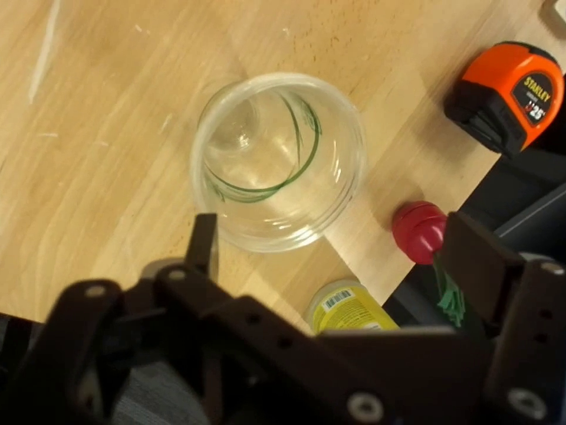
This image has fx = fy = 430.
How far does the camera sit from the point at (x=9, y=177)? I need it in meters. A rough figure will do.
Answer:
Estimated at 0.28 meters.
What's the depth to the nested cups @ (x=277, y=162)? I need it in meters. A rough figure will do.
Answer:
I'd estimate 0.35 meters.
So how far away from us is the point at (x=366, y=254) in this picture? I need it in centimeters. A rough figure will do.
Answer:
Estimated at 44 centimeters.
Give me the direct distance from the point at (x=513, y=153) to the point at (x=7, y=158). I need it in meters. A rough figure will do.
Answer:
Close to 0.39 meters.
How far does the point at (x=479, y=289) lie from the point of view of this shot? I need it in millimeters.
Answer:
Looks like 143 millimeters.
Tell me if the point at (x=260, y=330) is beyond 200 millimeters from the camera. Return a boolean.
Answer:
False
